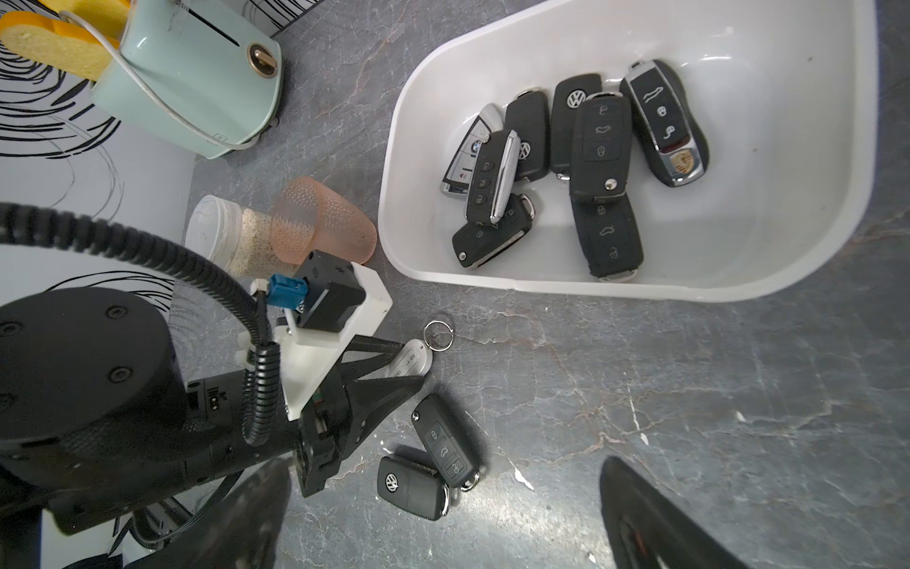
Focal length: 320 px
(1) In a list sorted by decreasing x-coordinate, would an object exactly at the image centre come before or after the white rounded plastic storage box at pixel column 775, row 64?
Solution: After.
(2) Moving the white rounded plastic storage box at pixel column 775, row 64 away from the photo's centre by pushing: which side is the pusher on, left or right?
Solution: Left.
